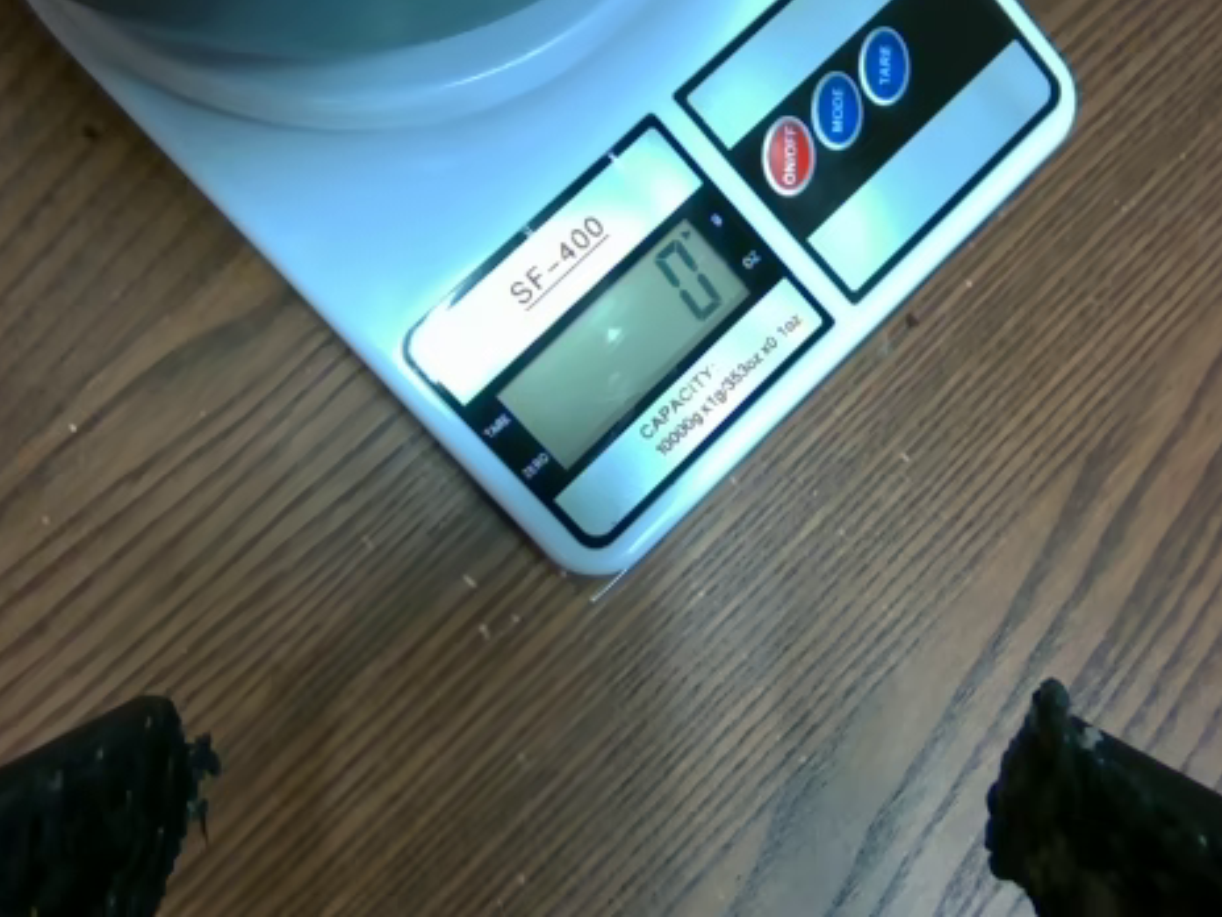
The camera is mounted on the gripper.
distance camera to the display at pixel (x=670, y=299) ... 167 mm
estimated width of the display at pixel (x=670, y=299) ... 20 mm
longest extent of the display at pixel (x=670, y=299) ... 51 mm
